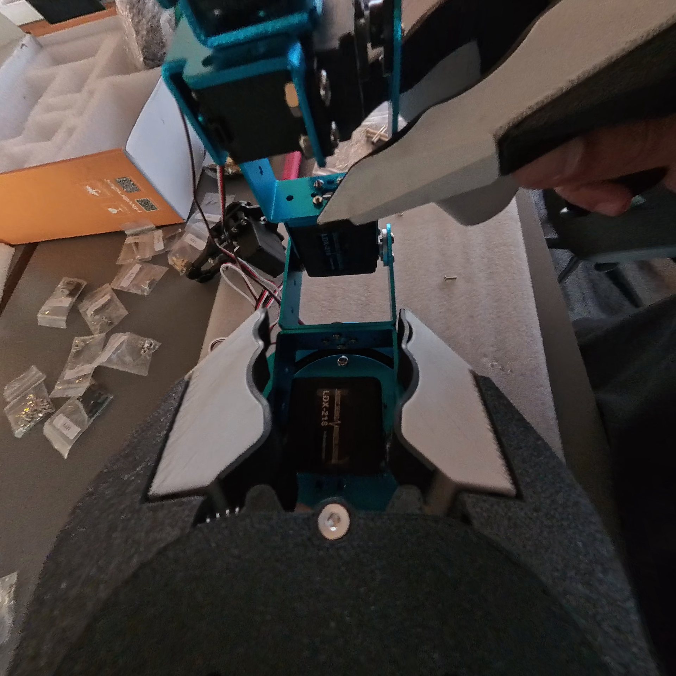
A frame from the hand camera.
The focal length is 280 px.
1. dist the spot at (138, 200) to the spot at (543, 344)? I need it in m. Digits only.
0.404
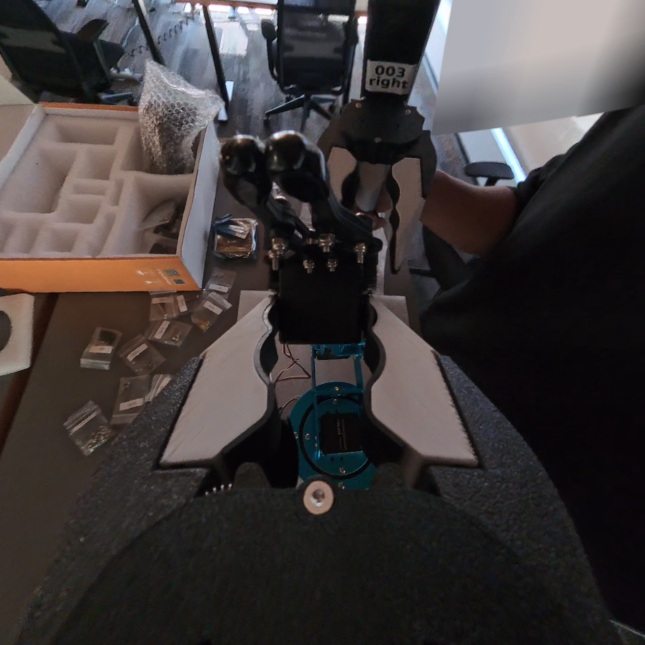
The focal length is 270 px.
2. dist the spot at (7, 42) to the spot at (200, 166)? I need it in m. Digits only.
2.321
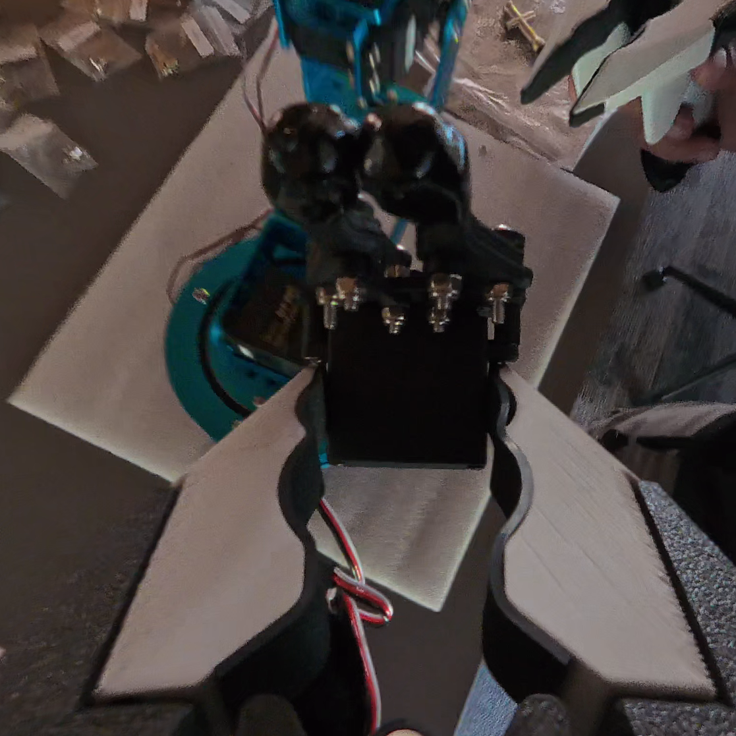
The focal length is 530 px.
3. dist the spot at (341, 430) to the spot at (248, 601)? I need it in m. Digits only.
0.062
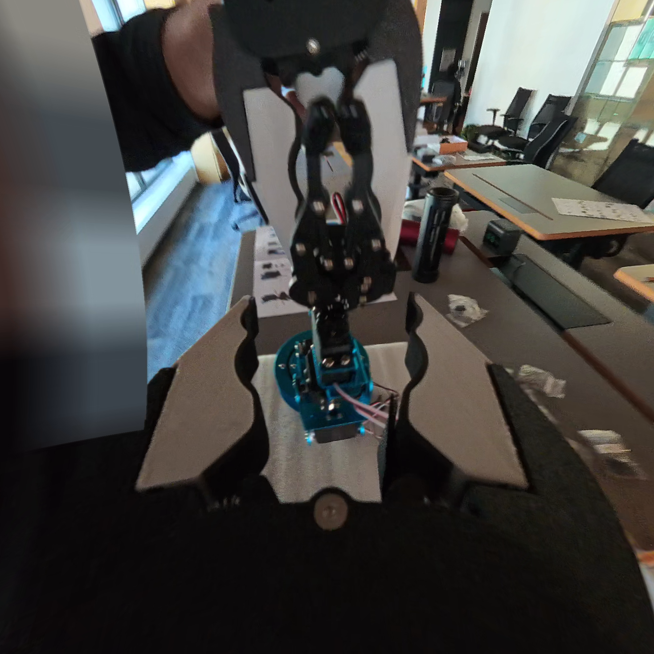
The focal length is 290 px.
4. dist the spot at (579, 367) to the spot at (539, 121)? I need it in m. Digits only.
5.800
